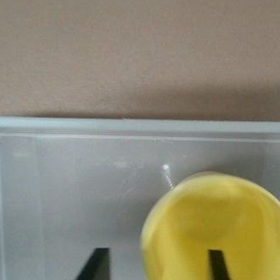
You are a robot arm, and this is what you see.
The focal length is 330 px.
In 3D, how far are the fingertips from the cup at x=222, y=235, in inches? 2.9
